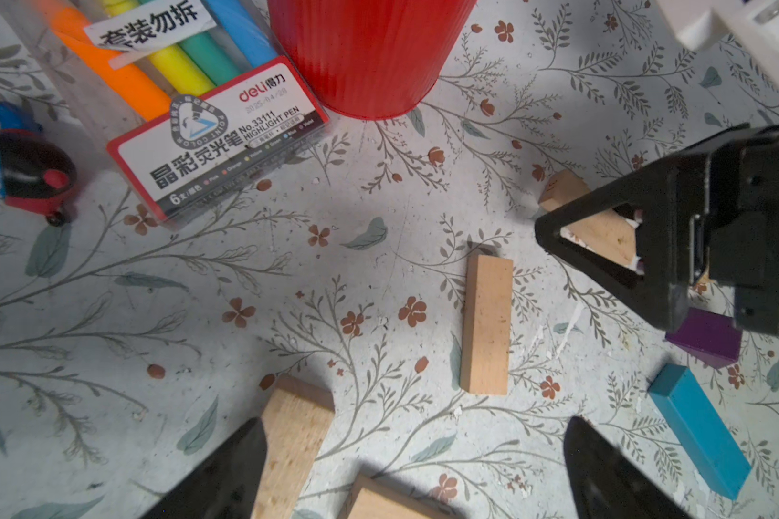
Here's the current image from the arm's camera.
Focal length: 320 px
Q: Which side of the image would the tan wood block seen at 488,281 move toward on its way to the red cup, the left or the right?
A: left
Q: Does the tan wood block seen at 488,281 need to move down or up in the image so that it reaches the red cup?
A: up
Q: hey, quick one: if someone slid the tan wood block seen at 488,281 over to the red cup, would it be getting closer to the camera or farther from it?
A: closer
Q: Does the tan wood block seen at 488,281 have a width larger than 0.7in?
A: yes
